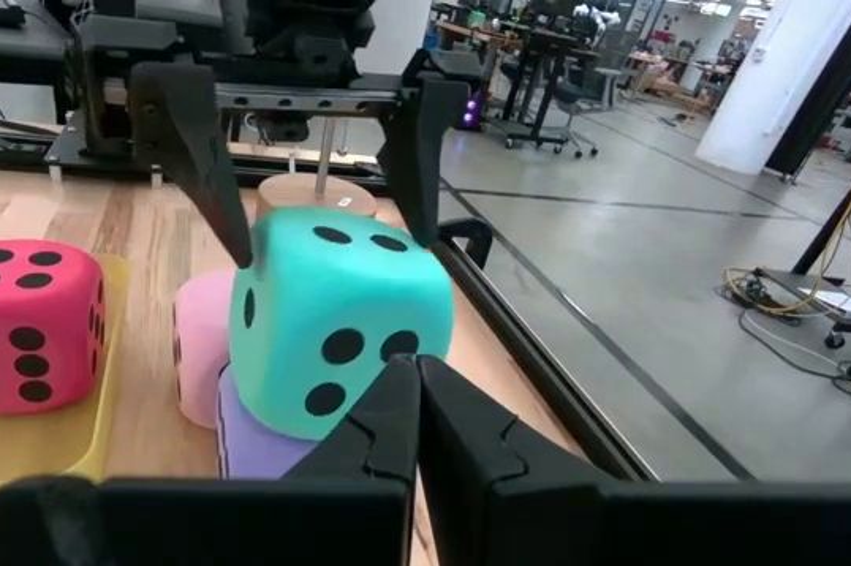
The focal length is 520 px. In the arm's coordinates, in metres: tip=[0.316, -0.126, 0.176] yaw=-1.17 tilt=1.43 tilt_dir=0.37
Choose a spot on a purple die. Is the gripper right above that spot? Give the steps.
Purple die: pixel (274, 446)
Where the gripper would land: below the picture
Offset right in the picture ≈ -0.031 m
Offset up in the picture ≈ 0.076 m
Picture right, in the arm's axes = (cos(yaw), sin(yaw)) = (cos(-1.17), sin(-1.17)) = (0.390, -0.921)
Picture up, in the arm's axes = (-sin(yaw), cos(yaw)) = (0.921, 0.390)
Move = offset right × picture right + offset up × picture up = -0.031 × (0.390, -0.921) + 0.076 × (0.921, 0.390) = (0.058, 0.058) m
Goal = tip + move = (0.316, -0.126) + (0.058, 0.058) = (0.374, -0.068) m
Length of the move = √(0.058² + 0.058²) = 0.082 m
Lined up (within 0.02 m)? 0.082 ≥ 0.02, so no
